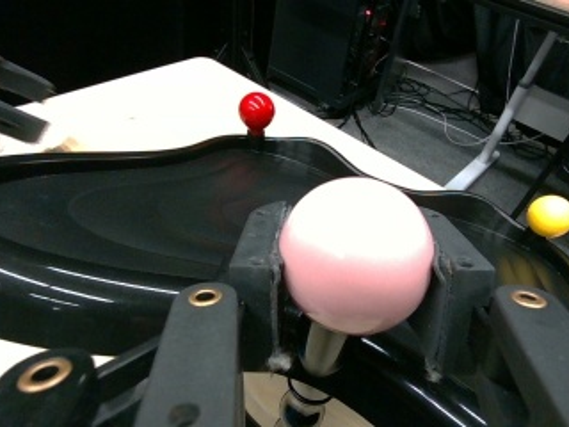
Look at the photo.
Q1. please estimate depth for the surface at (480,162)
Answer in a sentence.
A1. Relative to the camera, the surface at (480,162) sits at a depth of 1.61 m.

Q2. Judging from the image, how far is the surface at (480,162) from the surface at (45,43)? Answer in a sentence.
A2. The vector from the surface at (480,162) to the surface at (45,43) has a length of 1.64 m.

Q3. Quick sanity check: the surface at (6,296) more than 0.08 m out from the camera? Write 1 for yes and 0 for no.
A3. 1

